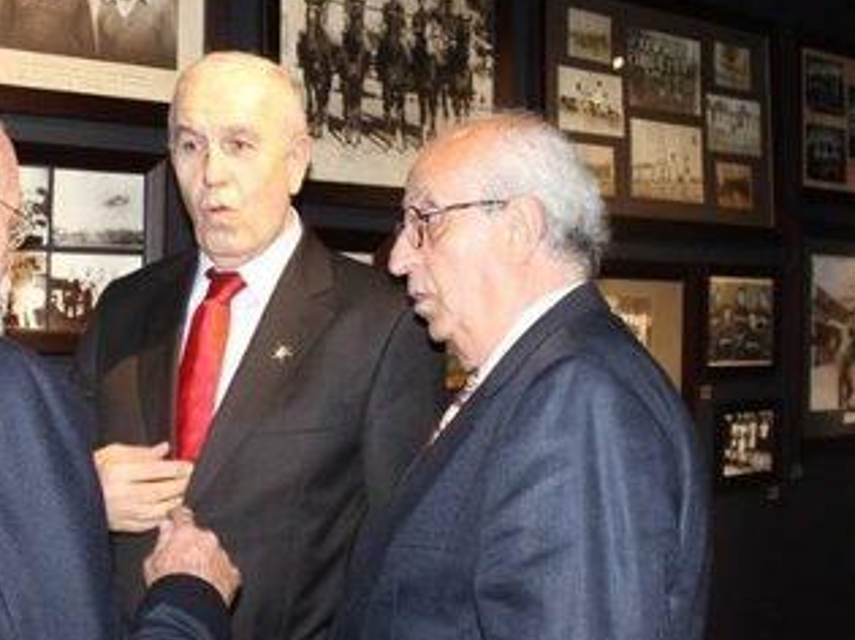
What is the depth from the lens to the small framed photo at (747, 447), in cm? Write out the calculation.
Edge pixels: (745, 402), (745, 482)
True span across the view ≈ 25.8 cm
Span in pixels = 482 - 402 = 80 px
Focal length ≈ 1250 px
Distance from the camera = focal length · true span / span in pixels = 1250 · 25.8 / 80 = 403.1 cm
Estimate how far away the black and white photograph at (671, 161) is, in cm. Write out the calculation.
Edge pixels: (665, 121), (665, 202)
True span across the view ≈ 24.5 cm
Span in pixels = 202 - 121 = 81 px
Distance from the camera = focal length · true span / span in pixels = 1250 · 24.5 / 81 = 378.1 cm
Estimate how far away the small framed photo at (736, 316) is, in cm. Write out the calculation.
Edge pixels: (739, 276), (739, 368)
True span across the view ≈ 29.9 cm
Span in pixels = 368 - 276 = 92 px
Distance from the camera = focal length · true span / span in pixels = 1250 · 29.9 / 92 = 406.2 cm
